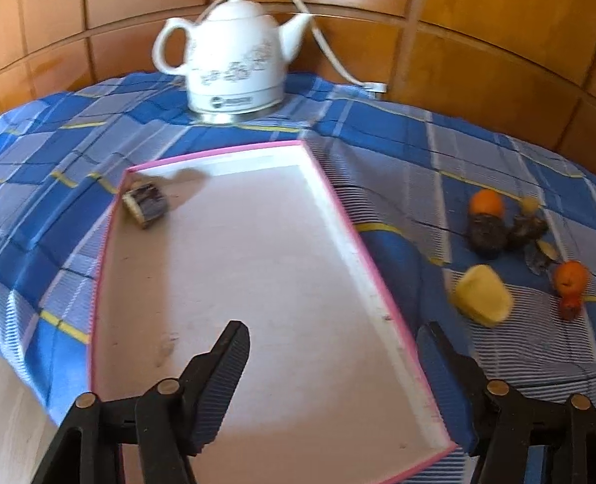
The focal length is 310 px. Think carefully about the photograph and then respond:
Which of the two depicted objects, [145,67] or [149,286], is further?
[145,67]

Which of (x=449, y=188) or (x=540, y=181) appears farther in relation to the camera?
(x=540, y=181)

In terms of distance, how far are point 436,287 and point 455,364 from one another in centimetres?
14.2

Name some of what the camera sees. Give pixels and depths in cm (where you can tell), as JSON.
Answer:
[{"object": "yellow wedge", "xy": [483, 302], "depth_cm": 19.1}, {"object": "pink-rimmed tray", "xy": [361, 241]}]

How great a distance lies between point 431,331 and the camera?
95mm

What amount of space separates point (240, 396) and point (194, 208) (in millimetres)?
177

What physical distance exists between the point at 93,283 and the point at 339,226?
21.0cm

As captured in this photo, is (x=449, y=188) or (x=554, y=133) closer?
(x=449, y=188)

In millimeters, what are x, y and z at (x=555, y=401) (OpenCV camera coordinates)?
(188, 122, 143)

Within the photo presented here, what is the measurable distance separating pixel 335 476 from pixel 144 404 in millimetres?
123

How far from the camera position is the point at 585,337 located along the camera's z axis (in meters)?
0.184

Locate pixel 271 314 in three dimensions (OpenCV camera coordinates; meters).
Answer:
(-0.018, 0.049, 0.203)

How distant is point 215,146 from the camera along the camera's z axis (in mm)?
352

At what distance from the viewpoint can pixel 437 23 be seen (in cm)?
38.8

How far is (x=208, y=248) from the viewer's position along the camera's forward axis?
241mm

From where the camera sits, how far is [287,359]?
18.1 cm

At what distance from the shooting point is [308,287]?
21.8 centimetres

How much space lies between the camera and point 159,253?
236mm
